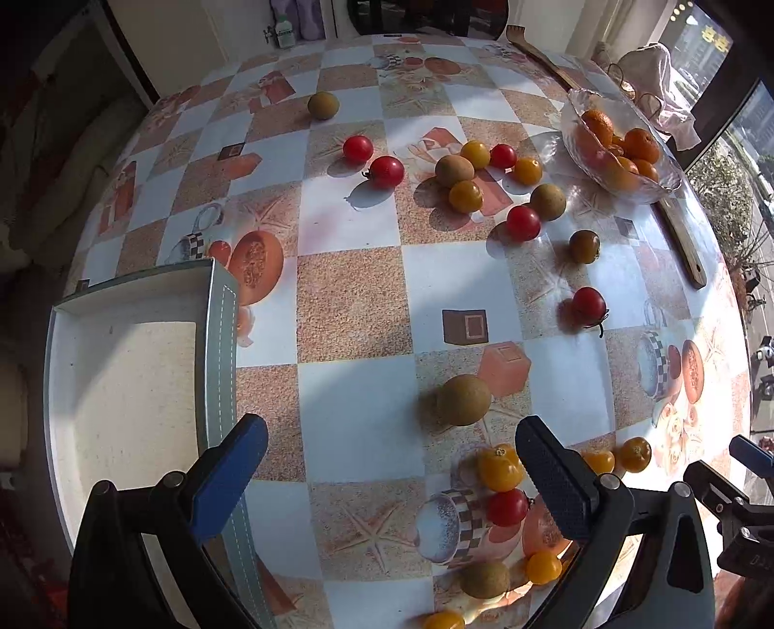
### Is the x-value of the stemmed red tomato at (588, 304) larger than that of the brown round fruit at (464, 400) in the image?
yes

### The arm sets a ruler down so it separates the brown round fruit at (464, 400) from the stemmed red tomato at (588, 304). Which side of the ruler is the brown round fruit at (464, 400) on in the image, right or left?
left

